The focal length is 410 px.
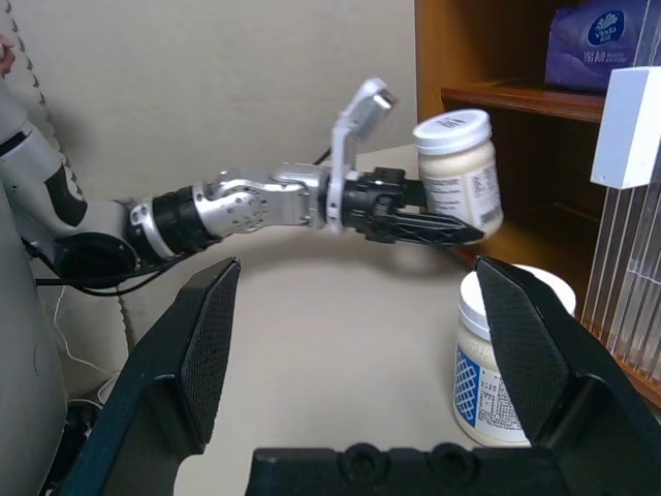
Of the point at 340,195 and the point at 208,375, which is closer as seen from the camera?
the point at 208,375

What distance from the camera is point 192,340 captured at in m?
0.074

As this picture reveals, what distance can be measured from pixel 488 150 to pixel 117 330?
1113 mm

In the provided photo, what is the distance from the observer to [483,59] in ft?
1.240

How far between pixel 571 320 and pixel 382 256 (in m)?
0.354

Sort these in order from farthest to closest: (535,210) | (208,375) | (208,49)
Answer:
(208,49)
(535,210)
(208,375)

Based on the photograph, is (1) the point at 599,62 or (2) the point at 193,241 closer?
(1) the point at 599,62

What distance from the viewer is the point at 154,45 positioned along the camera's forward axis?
84.3 centimetres

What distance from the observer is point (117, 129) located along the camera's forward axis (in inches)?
35.10

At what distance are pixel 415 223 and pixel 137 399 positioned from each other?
27.8 cm

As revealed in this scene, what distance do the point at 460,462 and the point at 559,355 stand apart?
0.086 ft

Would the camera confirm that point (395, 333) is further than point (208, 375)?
Yes

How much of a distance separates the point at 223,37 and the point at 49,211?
681 mm

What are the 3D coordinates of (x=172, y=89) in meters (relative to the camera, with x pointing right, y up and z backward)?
(-0.331, 0.343, -0.881)

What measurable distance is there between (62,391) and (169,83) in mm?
740

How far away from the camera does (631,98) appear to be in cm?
19.3

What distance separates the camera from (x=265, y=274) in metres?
0.435

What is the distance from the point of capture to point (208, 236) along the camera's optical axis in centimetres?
37.4

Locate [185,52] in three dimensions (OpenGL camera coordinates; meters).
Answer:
(-0.296, 0.414, -0.859)

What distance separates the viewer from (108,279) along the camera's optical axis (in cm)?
35.3

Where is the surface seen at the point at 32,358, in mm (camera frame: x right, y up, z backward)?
(-197, -75, -272)

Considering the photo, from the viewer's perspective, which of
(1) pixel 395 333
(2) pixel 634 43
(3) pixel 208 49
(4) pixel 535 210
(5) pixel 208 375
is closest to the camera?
(5) pixel 208 375

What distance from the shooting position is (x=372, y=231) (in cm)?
34.1
